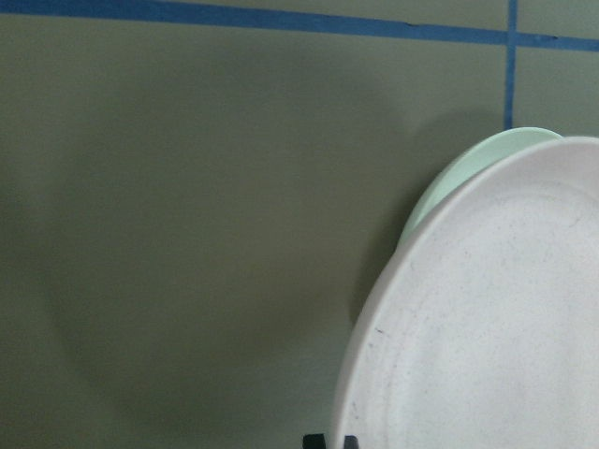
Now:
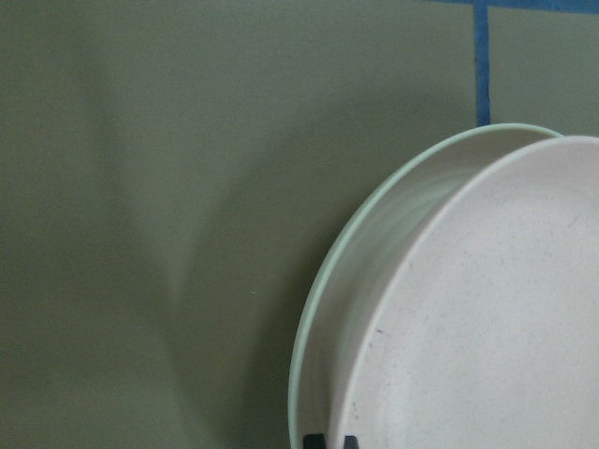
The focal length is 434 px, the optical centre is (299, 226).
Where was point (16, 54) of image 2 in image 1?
[256, 77]
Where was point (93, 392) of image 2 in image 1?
[278, 286]
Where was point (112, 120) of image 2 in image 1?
[301, 118]
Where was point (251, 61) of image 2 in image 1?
[375, 82]
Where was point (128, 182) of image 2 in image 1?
[306, 156]
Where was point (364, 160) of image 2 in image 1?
[435, 148]
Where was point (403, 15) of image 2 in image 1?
[464, 53]
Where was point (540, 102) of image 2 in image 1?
[545, 112]
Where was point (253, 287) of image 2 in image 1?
[367, 227]
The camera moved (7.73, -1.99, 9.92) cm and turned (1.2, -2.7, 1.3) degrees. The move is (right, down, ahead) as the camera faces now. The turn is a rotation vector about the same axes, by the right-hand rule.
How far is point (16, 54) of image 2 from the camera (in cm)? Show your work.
Same point in image 1: (256, 77)
Lens distortion: small
With the camera's turn undone = (256, 77) rotated by (-1.2, 2.7, -1.3) degrees = (274, 88)
Shift in x = 274 - 16 = 258 px
Pixels from centre = 274 - 299 = -25 px
Depth = (focal length * move right - pixels from centre * move ahead) / shift = (434 * 7.73 - (-25) * 9.92) / 258 = (3354.82 - (-248)) / 258 = 3602.82 / 258 = 14.0 cm
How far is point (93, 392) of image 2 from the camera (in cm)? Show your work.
Same point in image 1: (278, 286)
Lens distortion: small
With the camera's turn undone = (278, 286) rotated by (-1.2, 2.7, -1.3) degrees = (300, 295)
Shift in x = 300 - 93 = 207 px
Pixels from centre = 300 - 299 = 1 px
Depth = (focal length * move right - pixels from centre * move ahead) / shift = (434 * 7.73 - 1 * 9.92) / 207 = (3354.82 - 9.92) / 207 = 3344.9 / 207 = 16.2 cm
